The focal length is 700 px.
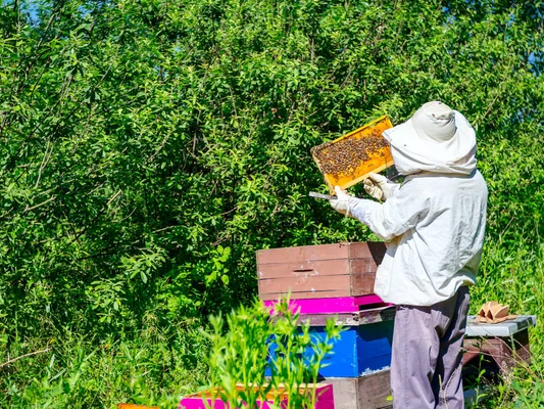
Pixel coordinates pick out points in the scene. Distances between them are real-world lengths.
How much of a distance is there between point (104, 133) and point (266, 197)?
1.37 meters

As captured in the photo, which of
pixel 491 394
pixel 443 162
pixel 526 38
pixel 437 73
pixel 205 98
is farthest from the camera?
pixel 526 38

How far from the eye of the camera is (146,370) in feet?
15.5

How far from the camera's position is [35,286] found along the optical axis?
5058mm

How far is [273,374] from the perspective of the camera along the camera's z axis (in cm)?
212

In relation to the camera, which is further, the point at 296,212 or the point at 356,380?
the point at 296,212

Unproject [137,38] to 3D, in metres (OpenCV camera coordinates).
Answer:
(-1.09, -1.35, 5.63)

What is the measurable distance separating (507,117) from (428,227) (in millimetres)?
6155

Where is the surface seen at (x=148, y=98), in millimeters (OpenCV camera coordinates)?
(-912, -780, 5124)

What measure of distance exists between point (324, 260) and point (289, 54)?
120 inches

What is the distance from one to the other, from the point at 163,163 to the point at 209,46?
58.7 inches

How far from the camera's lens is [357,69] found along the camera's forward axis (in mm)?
6301

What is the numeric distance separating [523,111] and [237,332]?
934cm

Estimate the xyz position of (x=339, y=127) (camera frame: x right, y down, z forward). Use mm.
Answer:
(592, -677, 6115)

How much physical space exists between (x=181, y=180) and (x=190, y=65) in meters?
1.10

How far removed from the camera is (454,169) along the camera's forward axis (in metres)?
3.42

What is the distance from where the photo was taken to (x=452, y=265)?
3.40 meters

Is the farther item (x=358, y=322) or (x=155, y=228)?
(x=155, y=228)

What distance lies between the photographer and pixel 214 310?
6515 mm

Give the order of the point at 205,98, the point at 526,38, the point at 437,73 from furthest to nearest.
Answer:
the point at 526,38 > the point at 437,73 > the point at 205,98

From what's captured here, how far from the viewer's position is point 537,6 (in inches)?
497

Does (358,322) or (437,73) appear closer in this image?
(358,322)

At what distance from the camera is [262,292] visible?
13.8ft
